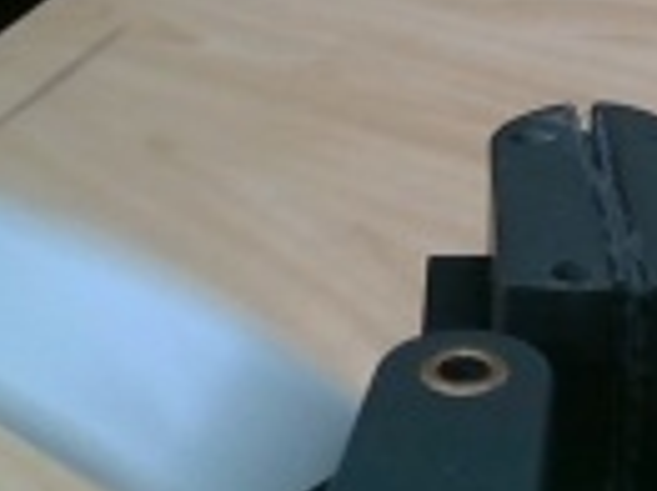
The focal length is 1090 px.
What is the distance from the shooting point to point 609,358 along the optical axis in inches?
3.15

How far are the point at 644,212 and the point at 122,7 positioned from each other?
0.485 meters

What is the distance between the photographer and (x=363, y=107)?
0.403 m

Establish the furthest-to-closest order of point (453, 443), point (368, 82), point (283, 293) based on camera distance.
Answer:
point (368, 82), point (283, 293), point (453, 443)

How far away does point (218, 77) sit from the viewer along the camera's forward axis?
0.460m

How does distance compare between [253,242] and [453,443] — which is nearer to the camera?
[453,443]

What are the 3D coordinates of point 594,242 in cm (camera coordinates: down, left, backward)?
(0.0, -2.1, -8.4)

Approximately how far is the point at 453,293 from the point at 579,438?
1.7 cm

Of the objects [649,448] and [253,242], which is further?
[253,242]

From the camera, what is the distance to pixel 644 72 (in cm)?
35.1

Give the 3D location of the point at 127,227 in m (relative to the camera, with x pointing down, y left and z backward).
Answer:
(-0.007, 0.072, -0.414)

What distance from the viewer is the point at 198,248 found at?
1.277ft

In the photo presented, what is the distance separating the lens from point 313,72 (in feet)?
1.421

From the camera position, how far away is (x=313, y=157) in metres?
0.396

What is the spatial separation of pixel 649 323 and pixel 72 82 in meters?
0.456

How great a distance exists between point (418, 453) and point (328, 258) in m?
0.292

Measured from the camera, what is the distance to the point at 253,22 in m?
0.481
